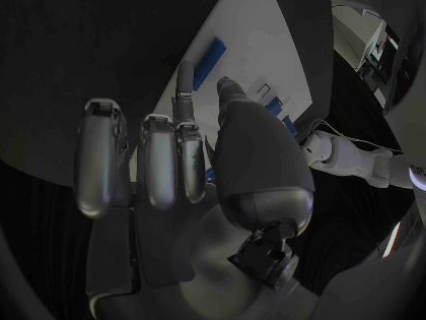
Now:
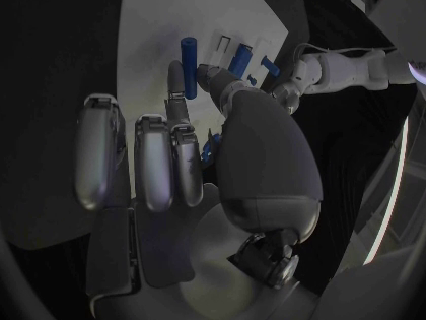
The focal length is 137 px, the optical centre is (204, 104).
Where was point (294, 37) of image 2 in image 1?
[316, 109]
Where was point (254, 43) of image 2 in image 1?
[283, 100]
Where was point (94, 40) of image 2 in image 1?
[172, 29]
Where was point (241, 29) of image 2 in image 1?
[279, 85]
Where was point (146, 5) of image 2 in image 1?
[223, 29]
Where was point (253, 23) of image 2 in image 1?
[288, 83]
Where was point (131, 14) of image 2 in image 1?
[209, 29]
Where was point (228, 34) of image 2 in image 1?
[269, 84]
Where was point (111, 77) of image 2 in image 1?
[169, 68]
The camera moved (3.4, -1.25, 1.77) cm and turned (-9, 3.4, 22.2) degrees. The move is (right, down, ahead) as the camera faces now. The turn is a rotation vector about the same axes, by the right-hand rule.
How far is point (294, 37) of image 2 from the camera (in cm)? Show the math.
In image 1: (316, 109)
Lens distortion: too large to triangulate
Depth ≈ 39.8 cm
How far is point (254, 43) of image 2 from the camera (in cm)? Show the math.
In image 1: (283, 100)
Lens distortion: too large to triangulate
Depth ≈ 24.3 cm
